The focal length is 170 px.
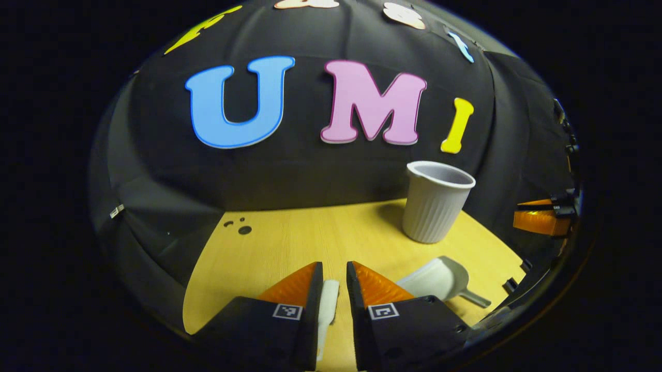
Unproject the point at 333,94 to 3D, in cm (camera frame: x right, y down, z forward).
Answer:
(0.8, -28.7, 37.3)

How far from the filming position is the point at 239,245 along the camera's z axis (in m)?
0.445

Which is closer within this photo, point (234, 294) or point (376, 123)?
point (234, 294)

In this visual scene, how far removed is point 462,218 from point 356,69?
0.782 m

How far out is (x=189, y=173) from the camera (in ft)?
1.320

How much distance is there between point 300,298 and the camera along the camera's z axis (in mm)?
83

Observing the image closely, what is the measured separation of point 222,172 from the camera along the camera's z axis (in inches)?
17.47

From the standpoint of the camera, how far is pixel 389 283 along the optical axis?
0.097 m

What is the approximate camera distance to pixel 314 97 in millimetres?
372

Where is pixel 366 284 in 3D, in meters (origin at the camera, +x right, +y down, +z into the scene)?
(0.026, 0.077, 0.099)

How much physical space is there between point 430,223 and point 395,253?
0.147m

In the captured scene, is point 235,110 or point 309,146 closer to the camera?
point 235,110

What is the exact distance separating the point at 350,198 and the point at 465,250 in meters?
0.505

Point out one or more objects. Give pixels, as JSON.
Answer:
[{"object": "dustpan", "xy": [439, 279]}, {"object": "small white plastic broom", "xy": [327, 305]}]

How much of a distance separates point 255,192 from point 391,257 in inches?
19.49

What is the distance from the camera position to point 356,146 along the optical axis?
19.50 inches

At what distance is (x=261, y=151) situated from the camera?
1.432ft
